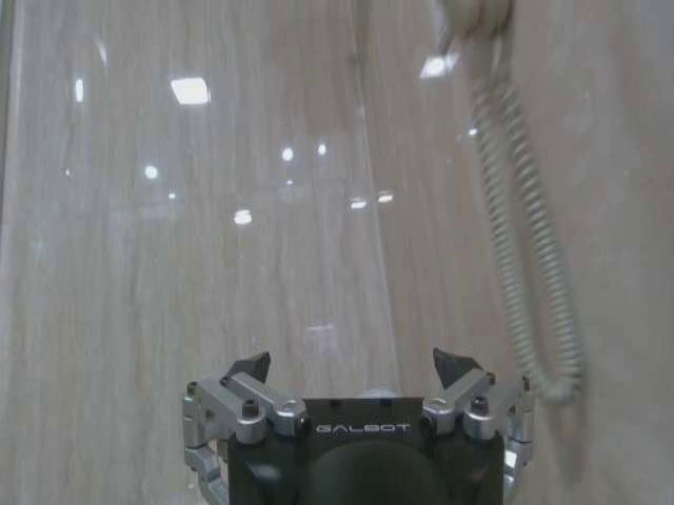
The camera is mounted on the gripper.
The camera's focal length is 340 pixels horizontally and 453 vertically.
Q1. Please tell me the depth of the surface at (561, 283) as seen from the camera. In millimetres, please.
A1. 308 mm

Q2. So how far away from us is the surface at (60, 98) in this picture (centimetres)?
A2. 100.7 cm

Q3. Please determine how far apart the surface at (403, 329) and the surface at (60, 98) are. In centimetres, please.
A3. 110.7 cm

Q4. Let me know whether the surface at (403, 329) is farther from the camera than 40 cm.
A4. Yes

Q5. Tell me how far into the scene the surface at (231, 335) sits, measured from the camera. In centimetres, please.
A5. 91.5 cm

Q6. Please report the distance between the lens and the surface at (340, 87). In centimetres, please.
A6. 109.2 cm

